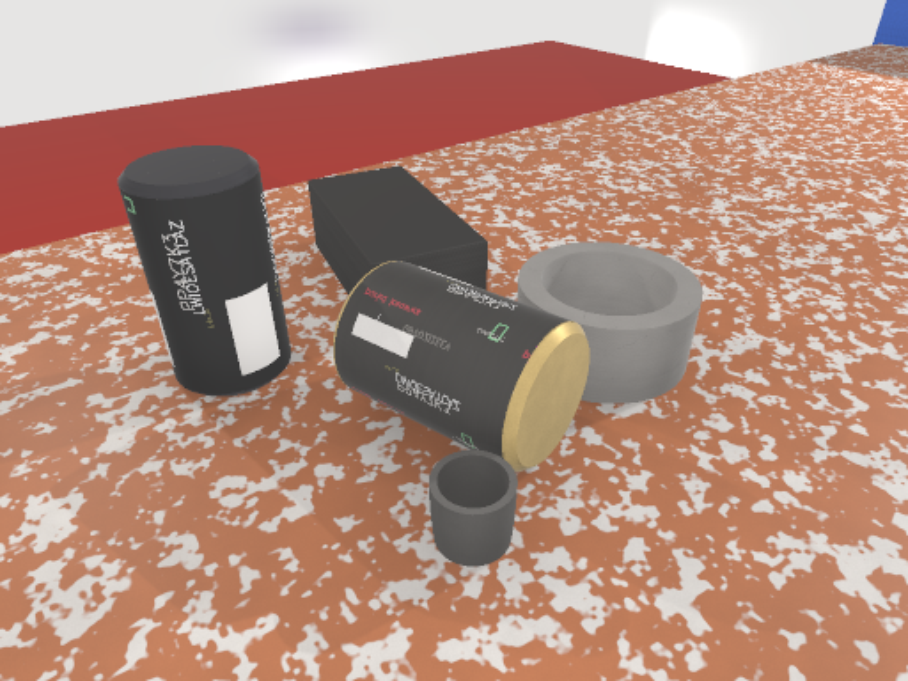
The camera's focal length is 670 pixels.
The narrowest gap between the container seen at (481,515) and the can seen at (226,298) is 0.13 meters.
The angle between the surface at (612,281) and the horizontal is 90 deg.
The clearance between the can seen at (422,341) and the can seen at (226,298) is 0.05 meters.
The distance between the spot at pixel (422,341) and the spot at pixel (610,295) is 0.17 meters.
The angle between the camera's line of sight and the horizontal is 34 deg.
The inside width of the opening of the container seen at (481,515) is 0.03 meters.
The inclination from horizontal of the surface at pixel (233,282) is 90 deg.
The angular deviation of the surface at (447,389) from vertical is 19 deg.
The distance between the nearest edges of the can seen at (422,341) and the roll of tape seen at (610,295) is 0.01 meters.
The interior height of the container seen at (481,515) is 0.03 meters.
